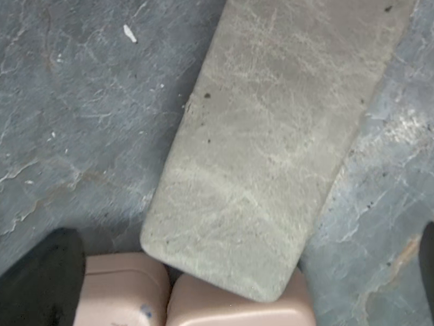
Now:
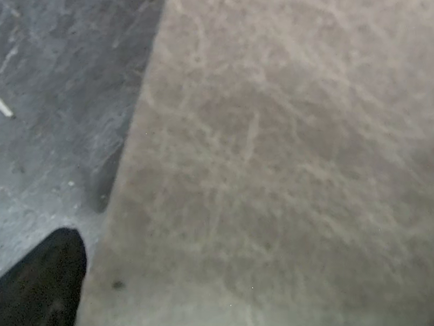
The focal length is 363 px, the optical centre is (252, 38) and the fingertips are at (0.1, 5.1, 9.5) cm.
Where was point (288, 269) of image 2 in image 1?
[286, 89]
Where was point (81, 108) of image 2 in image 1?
[174, 39]
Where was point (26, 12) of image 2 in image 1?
out of view
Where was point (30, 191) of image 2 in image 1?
[137, 90]
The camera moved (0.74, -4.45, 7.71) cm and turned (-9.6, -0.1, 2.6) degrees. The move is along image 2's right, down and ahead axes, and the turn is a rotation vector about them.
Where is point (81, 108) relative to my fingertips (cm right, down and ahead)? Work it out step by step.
Match in image 1: (174, 39)
Lens distortion: small
Corrected for the turn = (174, 39) rotated by (9.6, 0.1, -2.6) degrees = (172, -19)
Shift in y = -19 - 108 = -127 px
Pixels from centre = -19 - 38 = -57 px
Depth = (focal length * move down - pixels from centre * move ahead) / shift = (363 * (-4.45) - (-57) * 7.71) / (-127) = (-1615.35 - (-439.47)) / (-127) = -1175.88 / (-127) = 9.3 cm
Right of the camera = (x - centre x) * depth / focal length = (81 - 252) * 9.3 / 363 = -4.4 cm
Down from the camera = (y - centre y) * depth / focal length = (108 - 38) * 9.3 / 363 = 1.8 cm
Offset = (right, down, depth) - fingertips = (-4.4, 1.8, 9.3) - (0.1, 5.1, 9.5) = (-4.5, -3.3, -0.2) cm
If I closed now, would that point be between the fingertips? no
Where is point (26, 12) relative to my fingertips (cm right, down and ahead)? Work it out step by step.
Match in image 1: out of view, so can't triangulate
Depth: about 8.8 cm
Right of the camera = (x - centre x) * depth / focal length = (26 - 252) * 8.8 / 363 = -5.5 cm
Down from the camera = (y - centre y) * depth / focal length = (12 - 38) * 8.8 / 363 = -0.6 cm
Offset = (right, down, depth) - fingertips = (-5.5, -0.6, 8.8) - (0.1, 5.1, 9.5) = (-5.6, -5.7, -0.7) cm
If I closed now, would that point be between the fingertips? no
